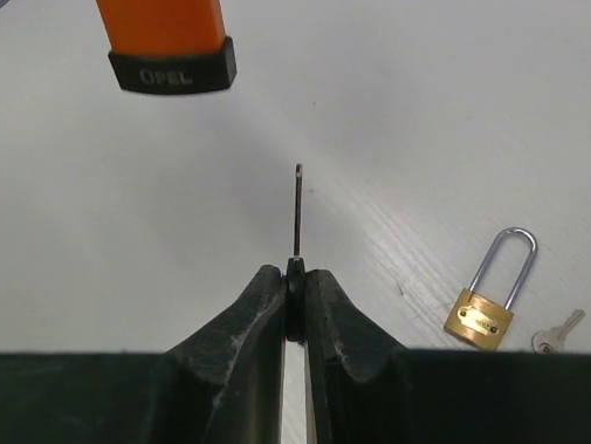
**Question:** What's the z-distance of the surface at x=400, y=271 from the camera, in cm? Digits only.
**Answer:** 28.2

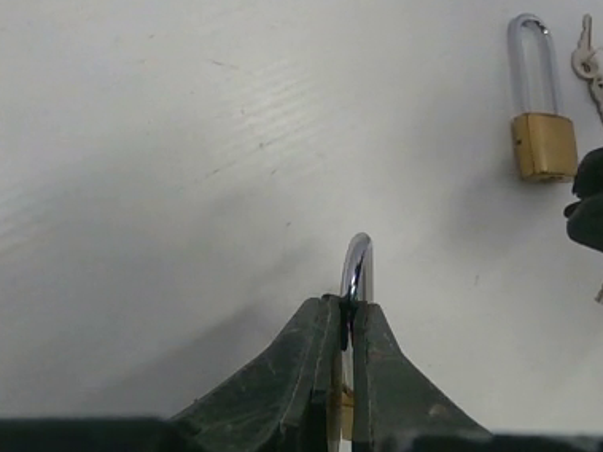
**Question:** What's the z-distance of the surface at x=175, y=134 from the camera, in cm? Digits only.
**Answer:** 18.2

